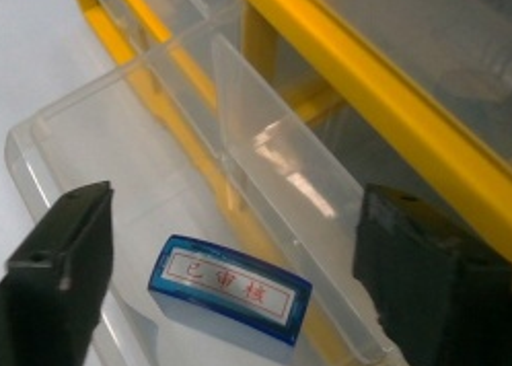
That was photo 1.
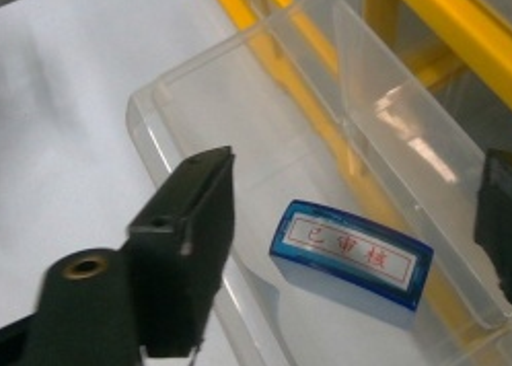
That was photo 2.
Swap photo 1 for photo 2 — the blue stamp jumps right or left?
right
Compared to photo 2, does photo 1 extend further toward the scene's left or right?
right
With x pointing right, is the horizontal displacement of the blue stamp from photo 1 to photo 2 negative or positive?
positive
